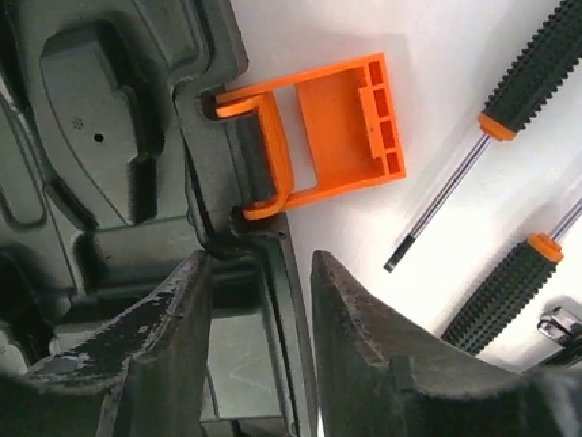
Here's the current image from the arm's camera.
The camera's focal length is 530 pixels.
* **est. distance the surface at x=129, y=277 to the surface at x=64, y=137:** 4.9 centimetres.
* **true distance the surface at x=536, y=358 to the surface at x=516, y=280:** 3.5 centimetres.
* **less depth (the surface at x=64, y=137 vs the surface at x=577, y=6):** The surface at x=577, y=6.
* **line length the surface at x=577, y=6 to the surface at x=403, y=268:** 8.6 centimetres.
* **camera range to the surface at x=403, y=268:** 17.0 centimetres.
